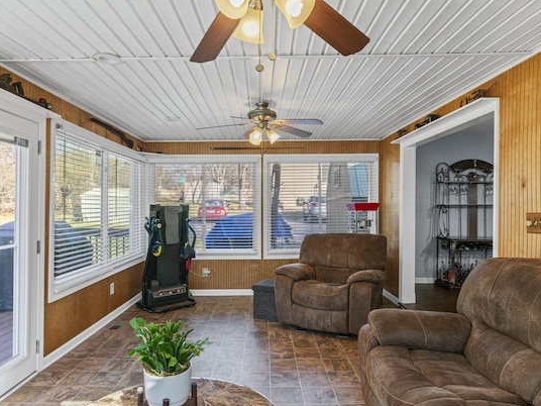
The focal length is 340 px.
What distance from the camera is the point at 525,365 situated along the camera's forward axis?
1.72 metres

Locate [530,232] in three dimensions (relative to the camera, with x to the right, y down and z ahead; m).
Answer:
(1.86, 0.21, 2.42)

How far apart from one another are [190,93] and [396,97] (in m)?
2.04

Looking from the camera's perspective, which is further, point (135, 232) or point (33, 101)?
point (135, 232)

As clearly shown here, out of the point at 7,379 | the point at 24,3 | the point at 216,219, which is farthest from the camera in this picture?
the point at 216,219

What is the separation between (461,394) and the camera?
162 cm

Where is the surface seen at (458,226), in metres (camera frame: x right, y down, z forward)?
(3.28, 0.41, 5.90)

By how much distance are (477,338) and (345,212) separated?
3443mm

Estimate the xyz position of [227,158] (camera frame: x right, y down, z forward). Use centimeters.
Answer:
(-69, -72, 537)

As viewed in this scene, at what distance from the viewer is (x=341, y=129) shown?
4.76m

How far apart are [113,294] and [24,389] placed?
168 cm

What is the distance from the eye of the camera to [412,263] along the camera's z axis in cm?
461

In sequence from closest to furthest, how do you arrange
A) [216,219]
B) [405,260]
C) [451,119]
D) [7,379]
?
[7,379]
[451,119]
[405,260]
[216,219]

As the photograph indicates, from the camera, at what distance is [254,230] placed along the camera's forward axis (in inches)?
212

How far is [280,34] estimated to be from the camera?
210 centimetres

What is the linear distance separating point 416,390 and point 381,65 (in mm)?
2196

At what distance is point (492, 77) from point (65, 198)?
4.04 metres

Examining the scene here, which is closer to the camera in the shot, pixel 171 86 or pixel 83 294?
pixel 171 86

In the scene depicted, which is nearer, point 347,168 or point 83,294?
point 83,294

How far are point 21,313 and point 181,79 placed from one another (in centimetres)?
233

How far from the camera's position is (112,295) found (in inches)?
167

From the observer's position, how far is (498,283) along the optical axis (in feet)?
6.88

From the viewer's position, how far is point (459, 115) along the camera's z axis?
3.22 meters
